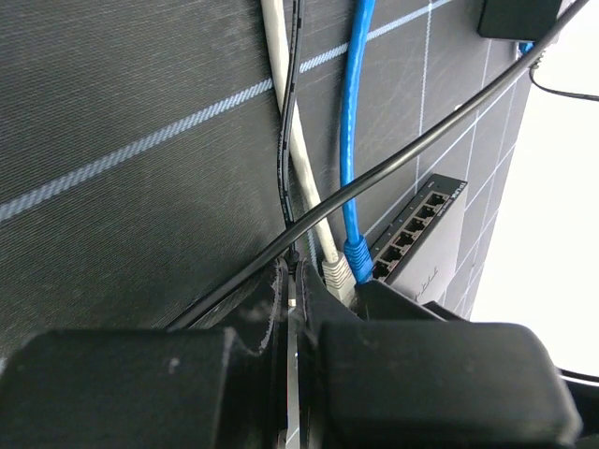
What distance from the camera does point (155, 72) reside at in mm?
90

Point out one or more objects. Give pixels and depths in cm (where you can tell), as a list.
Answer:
- thin black wire (421, 141)
- switch port (377, 268): 20.7 cm

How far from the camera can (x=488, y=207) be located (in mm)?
473

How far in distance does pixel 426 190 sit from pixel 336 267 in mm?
117

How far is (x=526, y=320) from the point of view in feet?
2.076

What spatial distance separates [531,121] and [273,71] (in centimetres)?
45.8

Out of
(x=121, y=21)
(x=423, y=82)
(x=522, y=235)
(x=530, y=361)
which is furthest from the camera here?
(x=522, y=235)

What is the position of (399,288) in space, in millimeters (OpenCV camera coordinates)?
(57, 36, 213)

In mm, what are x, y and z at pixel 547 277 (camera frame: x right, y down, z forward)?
(382, 79, 561)

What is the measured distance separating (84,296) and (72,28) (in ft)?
0.206

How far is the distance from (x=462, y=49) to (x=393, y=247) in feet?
0.451

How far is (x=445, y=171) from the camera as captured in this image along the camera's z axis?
0.287m

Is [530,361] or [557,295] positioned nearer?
[530,361]

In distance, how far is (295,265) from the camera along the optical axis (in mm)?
148

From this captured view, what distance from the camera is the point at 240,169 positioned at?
0.400 feet

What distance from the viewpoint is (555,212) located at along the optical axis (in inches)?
19.67

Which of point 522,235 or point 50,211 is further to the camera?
point 522,235

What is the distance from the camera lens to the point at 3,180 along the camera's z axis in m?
0.073
